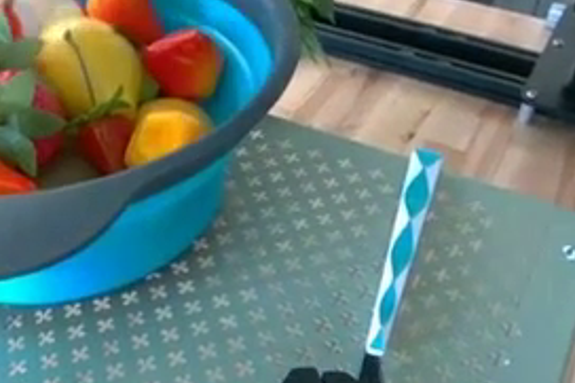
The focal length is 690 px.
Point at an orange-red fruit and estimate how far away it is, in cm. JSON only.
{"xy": [180, 58], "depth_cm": 28.5}
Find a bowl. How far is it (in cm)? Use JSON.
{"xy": [49, 246], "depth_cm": 17.4}
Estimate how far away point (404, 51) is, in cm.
67.0
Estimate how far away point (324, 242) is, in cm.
29.0
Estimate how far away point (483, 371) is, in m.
0.244
